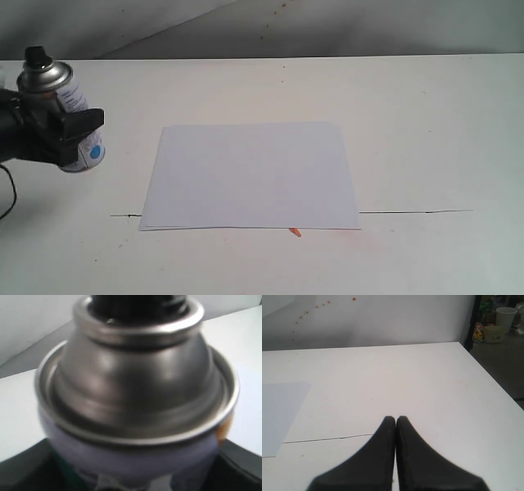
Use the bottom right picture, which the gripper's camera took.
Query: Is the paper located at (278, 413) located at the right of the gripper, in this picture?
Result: No
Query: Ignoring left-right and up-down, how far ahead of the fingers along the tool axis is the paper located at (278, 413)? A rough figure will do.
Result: 26 cm
